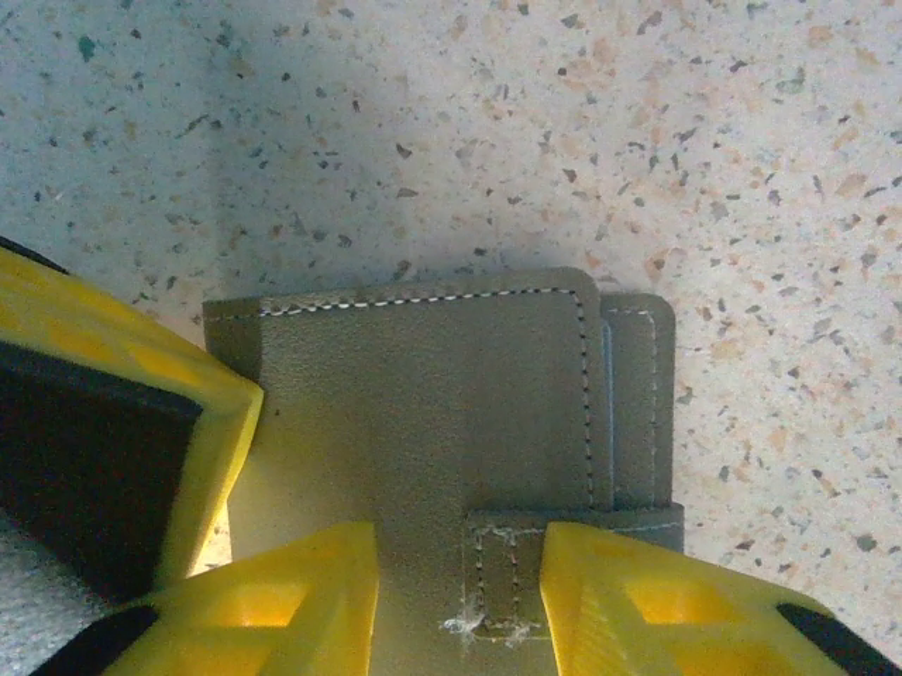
**Question:** What about the grey holder at (x=424, y=409), within 6 cm of the jaw tips? Return a boolean.
**Answer:** True

**Question:** Tell me how to nudge the arm so it's aiming right at the strap at (x=496, y=571).
**Answer:** 0.6 cm to the right / 0.5 cm down.

